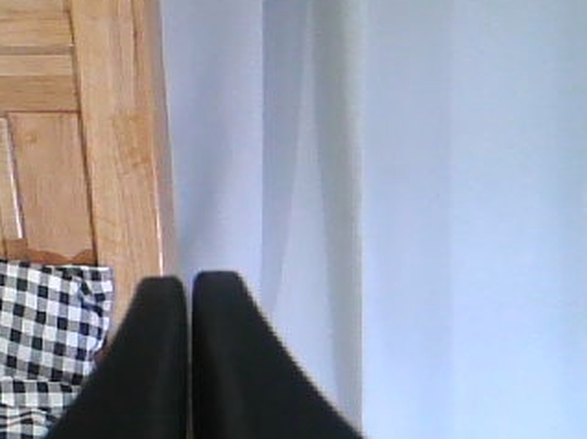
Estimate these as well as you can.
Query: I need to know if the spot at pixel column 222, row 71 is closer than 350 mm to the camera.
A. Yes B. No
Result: B. No
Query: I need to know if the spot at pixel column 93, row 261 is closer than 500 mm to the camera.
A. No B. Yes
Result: A. No
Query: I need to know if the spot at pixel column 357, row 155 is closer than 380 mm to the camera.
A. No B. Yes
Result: A. No
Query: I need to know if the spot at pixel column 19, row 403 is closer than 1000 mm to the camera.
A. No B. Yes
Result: B. Yes
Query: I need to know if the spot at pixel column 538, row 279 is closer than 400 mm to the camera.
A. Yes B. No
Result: B. No
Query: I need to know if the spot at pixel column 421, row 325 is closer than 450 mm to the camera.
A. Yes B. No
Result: B. No
